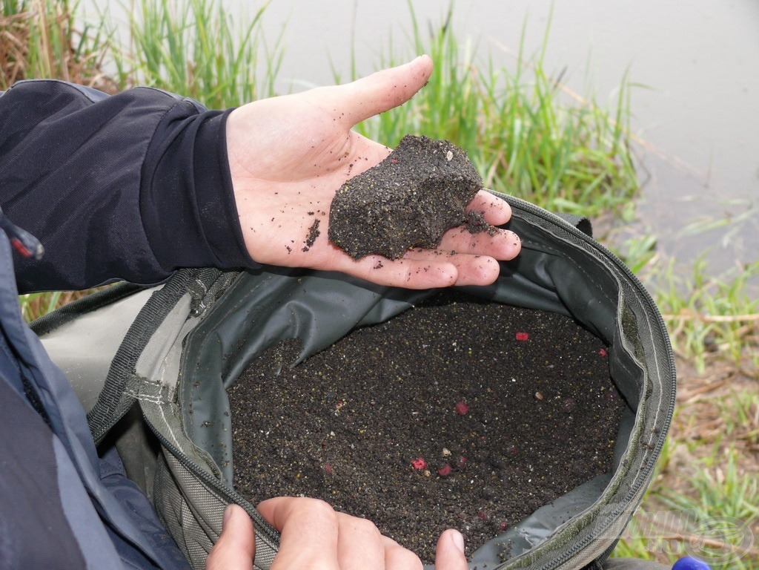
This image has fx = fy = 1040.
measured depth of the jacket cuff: 65 centimetres.
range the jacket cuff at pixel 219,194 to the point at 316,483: 20 centimetres.
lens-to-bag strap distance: 62 centimetres.
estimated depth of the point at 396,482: 72 centimetres.
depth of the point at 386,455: 74 centimetres.
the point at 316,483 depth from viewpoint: 70 centimetres.
